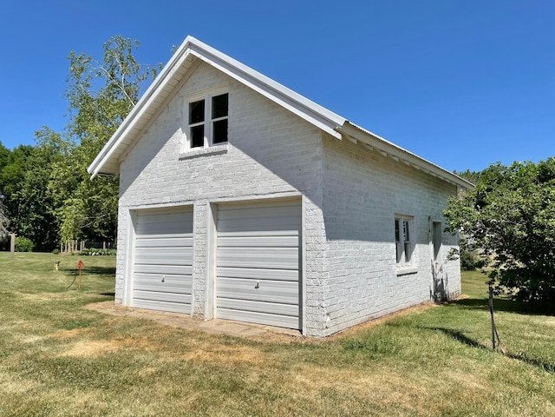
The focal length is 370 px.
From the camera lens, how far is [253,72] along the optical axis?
25.5 feet

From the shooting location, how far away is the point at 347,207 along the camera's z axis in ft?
25.7

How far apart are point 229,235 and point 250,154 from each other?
6.47ft

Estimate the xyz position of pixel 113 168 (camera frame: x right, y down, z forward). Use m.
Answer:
(-5.02, -1.21, 11.26)

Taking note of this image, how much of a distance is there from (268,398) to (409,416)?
4.99ft

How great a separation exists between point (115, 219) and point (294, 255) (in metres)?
14.9

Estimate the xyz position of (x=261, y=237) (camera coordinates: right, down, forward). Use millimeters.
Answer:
(-355, 643, 8148)

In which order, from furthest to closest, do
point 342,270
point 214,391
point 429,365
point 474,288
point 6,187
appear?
point 6,187, point 474,288, point 342,270, point 429,365, point 214,391

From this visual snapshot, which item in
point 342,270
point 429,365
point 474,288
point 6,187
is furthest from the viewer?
point 6,187

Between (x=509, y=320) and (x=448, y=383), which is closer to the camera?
(x=448, y=383)

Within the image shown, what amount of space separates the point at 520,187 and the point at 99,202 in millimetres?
17021

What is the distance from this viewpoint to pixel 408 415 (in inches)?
149

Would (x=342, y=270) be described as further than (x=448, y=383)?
Yes

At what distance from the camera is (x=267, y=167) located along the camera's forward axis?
7.88 meters

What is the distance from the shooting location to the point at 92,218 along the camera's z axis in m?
18.1

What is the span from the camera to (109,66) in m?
21.1

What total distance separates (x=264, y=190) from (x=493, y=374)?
507 centimetres

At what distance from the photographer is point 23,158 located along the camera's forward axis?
53344 mm

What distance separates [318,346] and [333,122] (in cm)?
392

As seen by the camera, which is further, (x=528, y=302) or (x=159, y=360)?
(x=528, y=302)

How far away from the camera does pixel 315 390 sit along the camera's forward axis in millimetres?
4406

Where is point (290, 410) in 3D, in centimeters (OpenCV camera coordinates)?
(13, 214, 391)

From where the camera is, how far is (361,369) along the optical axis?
5.12 m
